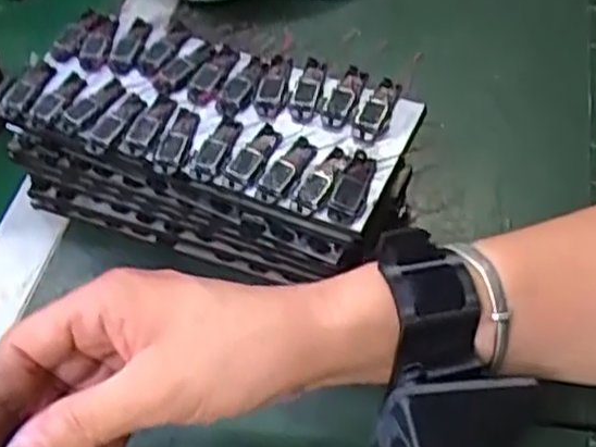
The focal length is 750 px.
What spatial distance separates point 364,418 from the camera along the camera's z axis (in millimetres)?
344

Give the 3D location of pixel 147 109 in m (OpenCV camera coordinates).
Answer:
(-0.075, -0.057, 0.372)

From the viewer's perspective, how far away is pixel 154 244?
417 mm

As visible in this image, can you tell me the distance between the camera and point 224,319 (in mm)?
279

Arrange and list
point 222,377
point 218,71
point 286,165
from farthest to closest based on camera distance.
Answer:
point 218,71 → point 286,165 → point 222,377

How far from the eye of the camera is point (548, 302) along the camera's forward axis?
0.329 m

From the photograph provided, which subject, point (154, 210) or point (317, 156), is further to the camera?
point (154, 210)

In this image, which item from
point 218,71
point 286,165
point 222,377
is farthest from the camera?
point 218,71

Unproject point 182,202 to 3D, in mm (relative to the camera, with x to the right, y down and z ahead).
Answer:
(-57, -10, 373)

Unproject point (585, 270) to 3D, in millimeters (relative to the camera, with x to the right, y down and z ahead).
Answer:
(124, 20, 323)

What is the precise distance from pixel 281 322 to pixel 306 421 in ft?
0.314

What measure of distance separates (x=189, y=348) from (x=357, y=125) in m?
0.138

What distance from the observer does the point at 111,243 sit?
42.7 cm

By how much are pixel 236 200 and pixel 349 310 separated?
8.9 centimetres

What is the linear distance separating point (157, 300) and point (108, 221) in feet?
0.482

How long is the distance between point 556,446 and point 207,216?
7.64 inches

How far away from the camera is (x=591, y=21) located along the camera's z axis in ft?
1.680

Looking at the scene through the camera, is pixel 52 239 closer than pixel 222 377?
No

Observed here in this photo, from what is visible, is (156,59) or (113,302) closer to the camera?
(113,302)

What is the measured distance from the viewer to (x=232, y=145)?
355 millimetres

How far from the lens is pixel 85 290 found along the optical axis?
0.285 meters

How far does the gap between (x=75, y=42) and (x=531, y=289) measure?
0.265 metres

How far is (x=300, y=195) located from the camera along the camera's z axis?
0.331 m
